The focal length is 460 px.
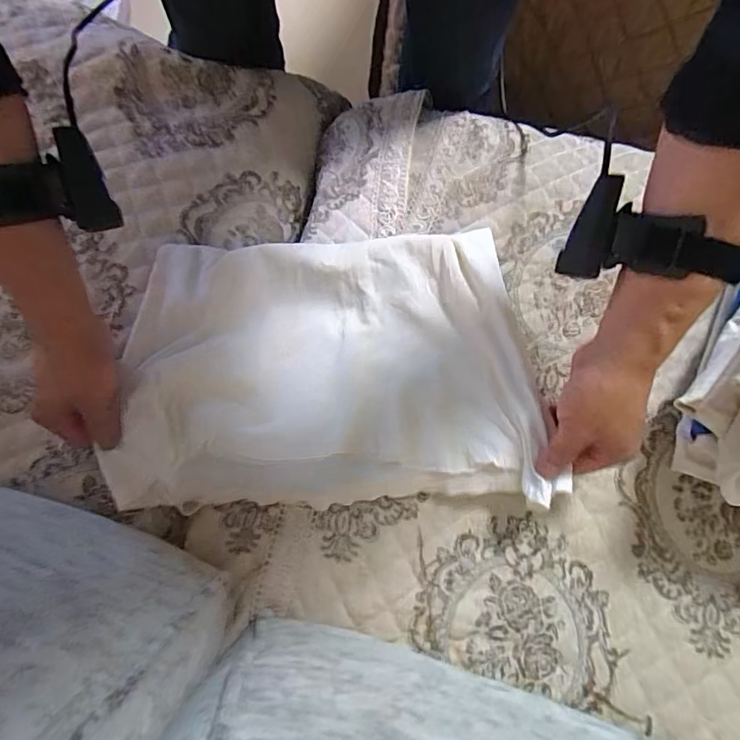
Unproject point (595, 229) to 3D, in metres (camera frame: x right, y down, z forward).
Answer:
(0.155, -0.097, 0.339)

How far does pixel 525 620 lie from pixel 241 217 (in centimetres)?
49.1

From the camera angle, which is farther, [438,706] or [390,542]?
[390,542]

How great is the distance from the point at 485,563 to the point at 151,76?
2.095 feet

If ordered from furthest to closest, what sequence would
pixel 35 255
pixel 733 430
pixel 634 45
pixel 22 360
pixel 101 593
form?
pixel 634 45 > pixel 22 360 > pixel 733 430 > pixel 35 255 > pixel 101 593

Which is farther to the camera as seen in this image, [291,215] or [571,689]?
[291,215]

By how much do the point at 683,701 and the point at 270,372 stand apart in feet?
1.494

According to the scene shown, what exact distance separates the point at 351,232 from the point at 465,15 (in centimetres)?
24.1

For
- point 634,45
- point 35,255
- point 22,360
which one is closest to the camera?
point 35,255

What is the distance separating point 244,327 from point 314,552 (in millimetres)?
219

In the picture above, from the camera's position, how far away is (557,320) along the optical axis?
1.580ft

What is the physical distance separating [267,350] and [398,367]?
127 millimetres

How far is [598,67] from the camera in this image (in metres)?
0.748

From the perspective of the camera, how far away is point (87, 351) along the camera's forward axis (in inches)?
13.75

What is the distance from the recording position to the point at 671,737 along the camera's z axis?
1.298 ft

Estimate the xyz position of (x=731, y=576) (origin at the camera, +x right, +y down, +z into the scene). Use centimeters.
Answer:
(31.9, 18.4, 43.0)

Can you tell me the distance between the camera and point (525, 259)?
1.617 ft

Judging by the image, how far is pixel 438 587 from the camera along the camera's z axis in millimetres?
400

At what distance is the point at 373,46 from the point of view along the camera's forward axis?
2.868ft

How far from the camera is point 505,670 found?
39.0 cm

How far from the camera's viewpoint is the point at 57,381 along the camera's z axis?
340mm

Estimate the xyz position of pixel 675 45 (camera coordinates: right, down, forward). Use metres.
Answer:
(0.412, -0.439, 0.679)

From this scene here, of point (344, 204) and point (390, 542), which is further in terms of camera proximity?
point (344, 204)
